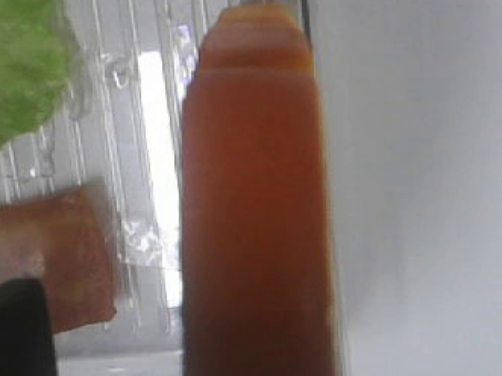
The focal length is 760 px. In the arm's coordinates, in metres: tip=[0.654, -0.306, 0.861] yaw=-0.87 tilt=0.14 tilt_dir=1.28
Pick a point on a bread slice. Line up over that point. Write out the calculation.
Bread slice: at (252, 288)
Where the gripper would land: (337, 320)
Error right in the picture ≈ -0.009 m
Error up in the picture ≈ 0.017 m
Picture right, in the arm's axes = (cos(yaw), sin(yaw)) = (cos(-0.87), sin(-0.87)) = (0.645, -0.764)
Picture up, in the arm's axes = (-sin(yaw), cos(yaw)) = (0.764, 0.645)
Move = error right * picture right + error up * picture up = -0.009 * (0.645, -0.764) + 0.017 * (0.764, 0.645) = (0.007, 0.018) m
Goal = tip + move = (0.654, -0.306) + (0.007, 0.018) = (0.661, -0.288) m
Distance to move = sqrt(0.007^2 + 0.018^2) = 0.019 m
Lined up before moving (within 0.02 m)? 0.019 < 0.02, so yes
